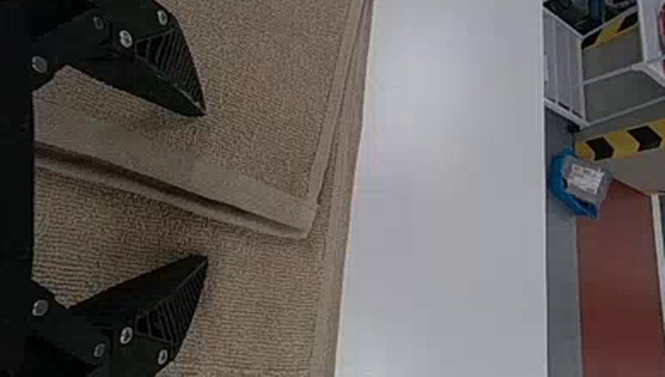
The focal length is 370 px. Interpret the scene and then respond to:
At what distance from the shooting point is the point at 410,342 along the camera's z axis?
0.822ft

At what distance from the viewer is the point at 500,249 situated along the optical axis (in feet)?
1.013

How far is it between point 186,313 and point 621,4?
2558 mm

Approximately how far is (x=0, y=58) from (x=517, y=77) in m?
0.390

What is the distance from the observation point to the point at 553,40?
1.826 metres

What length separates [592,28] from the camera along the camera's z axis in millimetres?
1990

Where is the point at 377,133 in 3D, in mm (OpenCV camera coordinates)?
(33, -40, 268)

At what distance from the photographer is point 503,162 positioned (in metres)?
0.331

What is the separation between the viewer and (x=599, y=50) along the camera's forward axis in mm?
1910

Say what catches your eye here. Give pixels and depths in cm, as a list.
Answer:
- towel (256, 84): 21.5 cm

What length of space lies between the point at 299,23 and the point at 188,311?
0.592 ft

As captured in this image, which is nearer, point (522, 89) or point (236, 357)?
point (236, 357)

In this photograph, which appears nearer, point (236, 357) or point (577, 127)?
point (236, 357)

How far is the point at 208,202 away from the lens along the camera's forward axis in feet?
0.616

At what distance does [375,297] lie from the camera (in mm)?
243

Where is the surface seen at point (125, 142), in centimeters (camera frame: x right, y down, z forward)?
(-9.4, -2.1, 16.9)

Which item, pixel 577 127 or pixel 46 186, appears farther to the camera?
pixel 577 127

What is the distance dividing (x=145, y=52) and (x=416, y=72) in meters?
0.217
